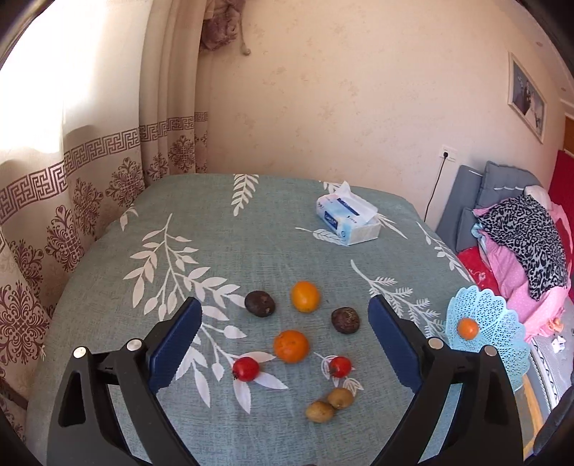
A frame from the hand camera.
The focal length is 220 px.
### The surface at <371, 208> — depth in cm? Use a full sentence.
The surface at <371, 208> sits 41.9 centimeters from the camera.

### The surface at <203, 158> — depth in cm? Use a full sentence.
The surface at <203, 158> sits 105.5 centimeters from the camera.

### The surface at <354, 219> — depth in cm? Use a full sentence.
The surface at <354, 219> sits 42.0 centimeters from the camera.

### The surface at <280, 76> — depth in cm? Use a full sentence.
The surface at <280, 76> sits 89.9 centimeters from the camera.

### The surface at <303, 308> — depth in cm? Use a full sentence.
The surface at <303, 308> sits 28.5 centimeters from the camera.

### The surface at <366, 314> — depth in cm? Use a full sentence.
The surface at <366, 314> sits 30.0 centimeters from the camera.

